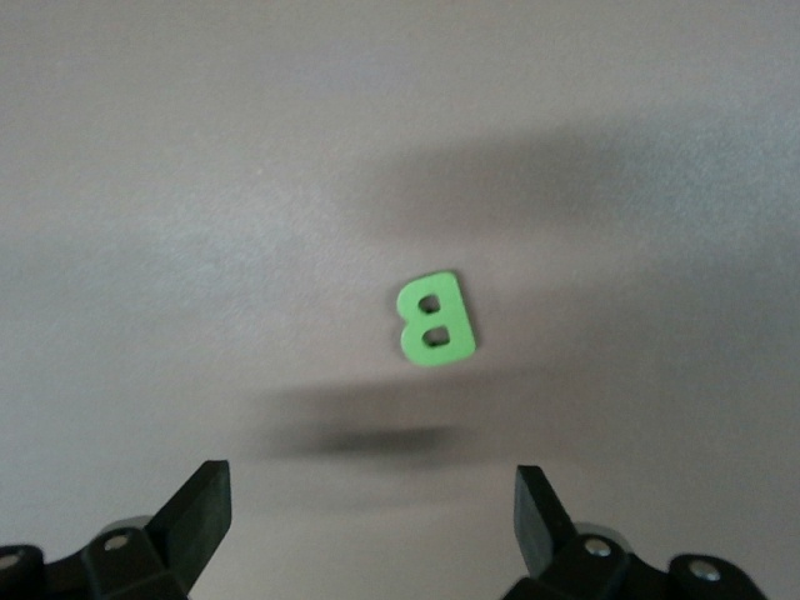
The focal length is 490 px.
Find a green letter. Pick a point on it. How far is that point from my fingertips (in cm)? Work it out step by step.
Where the fingertips would meet: pixel (373, 488), depth ≈ 16.4 cm
Green letter: pixel (438, 336), depth ≈ 17.5 cm
Forward = object depth - fingertip depth = 17.5 - 16.4 = 1.1 cm
Right of the fingertips ≈ 2.3 cm
Down from the fingertips ≈ -5.1 cm
Total distance = √(forward² + right² + down²) = √(1.1² + 2.3² + (-5.1)²) = 5.7 cm
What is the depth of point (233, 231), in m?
0.17
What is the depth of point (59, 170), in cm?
17.5
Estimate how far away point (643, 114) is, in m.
0.16
